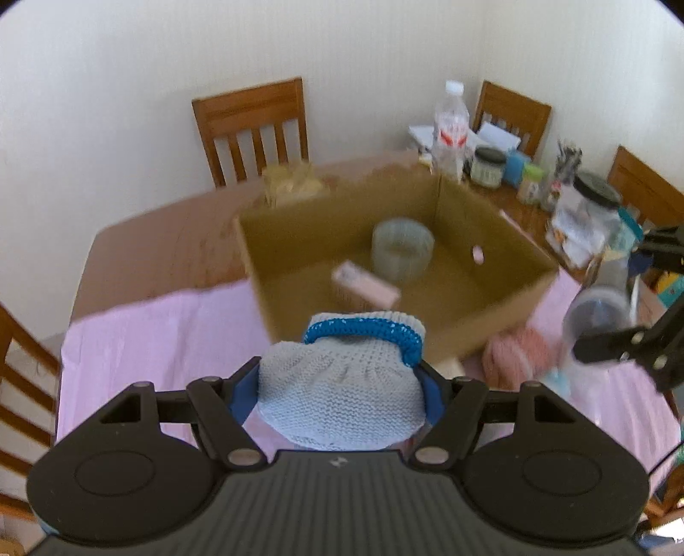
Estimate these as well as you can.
depth to point (327, 118) (mm): 1098
depth to point (370, 395) (mm): 108
depth to the pink yarn ball seen at (519, 355) (mm): 285
depth to the open cardboard box seen at (295, 273) (mm): 420
depth to point (228, 297) (mm): 396
